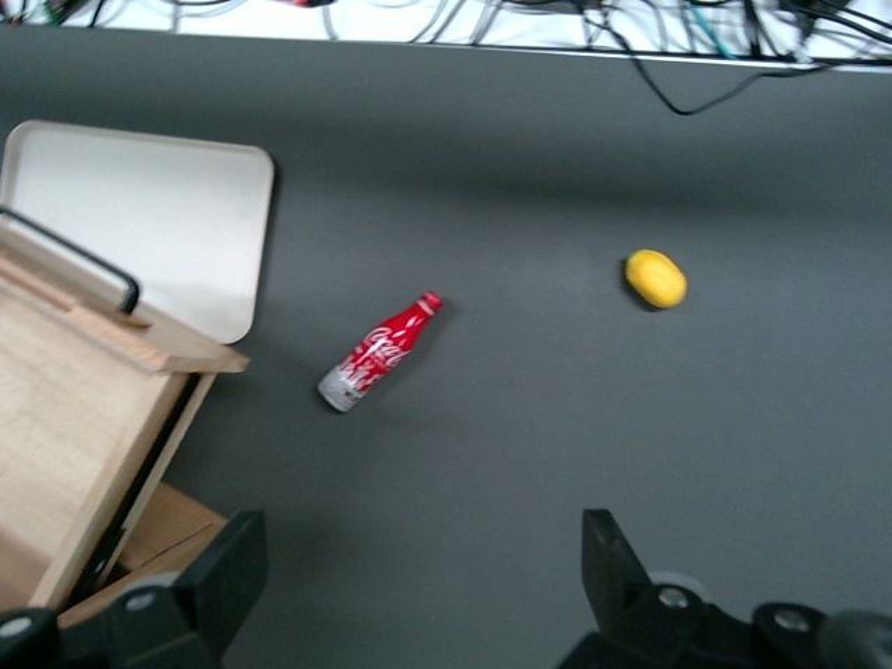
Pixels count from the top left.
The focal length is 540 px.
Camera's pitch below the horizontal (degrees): 87 deg
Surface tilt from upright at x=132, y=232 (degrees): 90 deg
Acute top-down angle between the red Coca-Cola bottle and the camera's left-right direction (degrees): 44 deg
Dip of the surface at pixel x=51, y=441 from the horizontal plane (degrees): 5 deg
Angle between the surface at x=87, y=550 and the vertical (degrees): 6 deg
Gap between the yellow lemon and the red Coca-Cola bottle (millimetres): 242 millimeters
